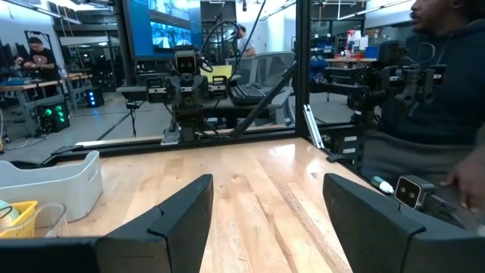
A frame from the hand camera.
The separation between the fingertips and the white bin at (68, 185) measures 41 centimetres.
